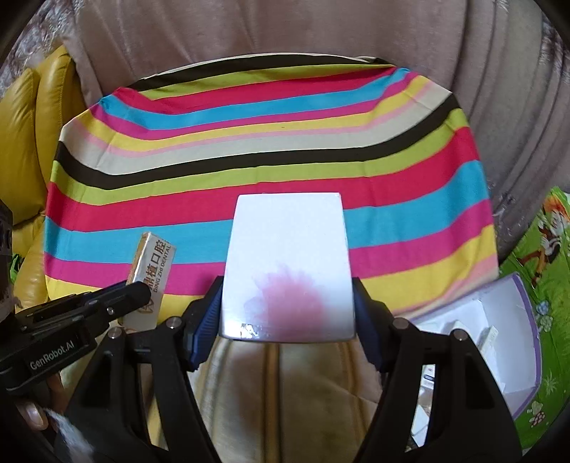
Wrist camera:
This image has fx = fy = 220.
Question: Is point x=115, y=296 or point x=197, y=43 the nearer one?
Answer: Point x=115, y=296.

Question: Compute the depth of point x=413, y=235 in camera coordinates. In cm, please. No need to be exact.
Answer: Around 27 centimetres.

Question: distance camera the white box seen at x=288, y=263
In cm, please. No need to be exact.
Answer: Around 10 centimetres.

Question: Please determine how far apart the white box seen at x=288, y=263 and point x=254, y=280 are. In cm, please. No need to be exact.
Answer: Around 2 centimetres.

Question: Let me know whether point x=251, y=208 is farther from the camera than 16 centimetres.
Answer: No.

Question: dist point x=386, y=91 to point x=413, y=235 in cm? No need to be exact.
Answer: Around 39 centimetres.

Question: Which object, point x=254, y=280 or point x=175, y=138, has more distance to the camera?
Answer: Point x=175, y=138.

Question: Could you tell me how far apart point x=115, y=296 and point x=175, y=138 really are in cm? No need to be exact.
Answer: Around 46 centimetres.

